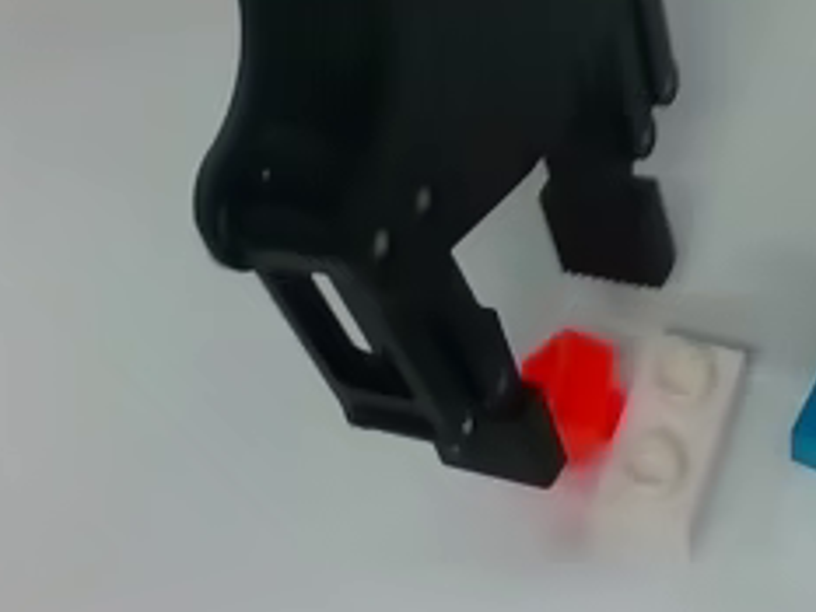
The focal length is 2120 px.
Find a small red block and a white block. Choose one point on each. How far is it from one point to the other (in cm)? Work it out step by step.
Small red block: at (569, 379), depth ≈ 32.5 cm
White block: at (670, 438), depth ≈ 32.4 cm
Difference in the image plane ≈ 1.8 cm
Depth difference = 32.5 − 32.4 = 0.1 cm
Distance = √(difference in the image plane² + depth difference²) = √(1.8² + 0.1²) = 1.8 cm
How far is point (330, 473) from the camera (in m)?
0.335
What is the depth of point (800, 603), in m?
0.313
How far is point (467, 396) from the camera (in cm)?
27.6
